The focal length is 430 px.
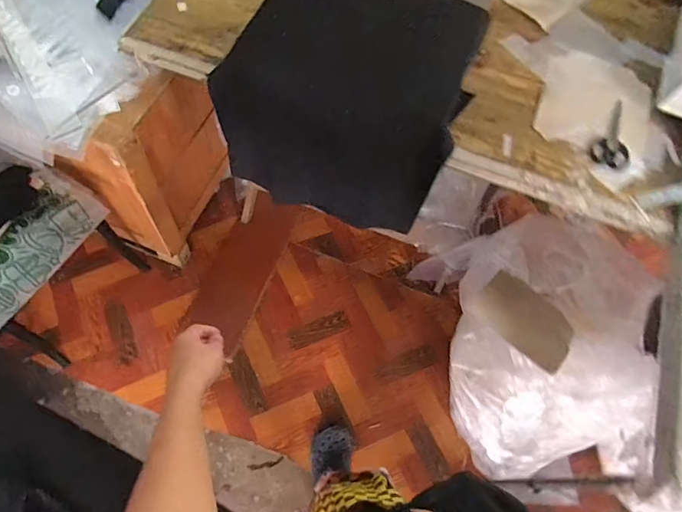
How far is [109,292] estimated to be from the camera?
4.648 ft

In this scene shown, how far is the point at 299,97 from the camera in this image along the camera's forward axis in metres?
0.939

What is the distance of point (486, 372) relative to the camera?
110.9cm

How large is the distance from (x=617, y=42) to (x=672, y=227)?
1.568 feet

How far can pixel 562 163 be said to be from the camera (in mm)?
887

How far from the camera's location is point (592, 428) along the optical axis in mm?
1082

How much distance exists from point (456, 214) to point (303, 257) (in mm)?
523

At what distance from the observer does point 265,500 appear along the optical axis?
116.1 centimetres

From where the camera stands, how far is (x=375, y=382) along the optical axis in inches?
53.24

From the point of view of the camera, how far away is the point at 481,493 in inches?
21.63

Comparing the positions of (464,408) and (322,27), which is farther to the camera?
(464,408)

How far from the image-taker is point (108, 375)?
1284 millimetres

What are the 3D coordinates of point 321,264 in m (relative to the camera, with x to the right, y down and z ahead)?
(-0.075, 0.035, 1.521)

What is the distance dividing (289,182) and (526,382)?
70.1 centimetres

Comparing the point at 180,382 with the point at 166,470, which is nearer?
the point at 166,470

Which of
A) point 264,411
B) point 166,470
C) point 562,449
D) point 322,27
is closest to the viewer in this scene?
point 166,470

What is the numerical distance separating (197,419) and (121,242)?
1.009 m

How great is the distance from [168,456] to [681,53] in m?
1.175

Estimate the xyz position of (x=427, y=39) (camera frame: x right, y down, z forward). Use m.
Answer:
(0.156, -0.399, 0.854)

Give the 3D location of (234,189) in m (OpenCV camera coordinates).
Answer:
(-0.381, -0.229, 1.510)

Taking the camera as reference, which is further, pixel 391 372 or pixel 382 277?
pixel 382 277

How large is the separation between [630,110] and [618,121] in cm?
2.9

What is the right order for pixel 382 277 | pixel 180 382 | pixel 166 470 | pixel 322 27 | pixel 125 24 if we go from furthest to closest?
1. pixel 382 277
2. pixel 125 24
3. pixel 322 27
4. pixel 180 382
5. pixel 166 470
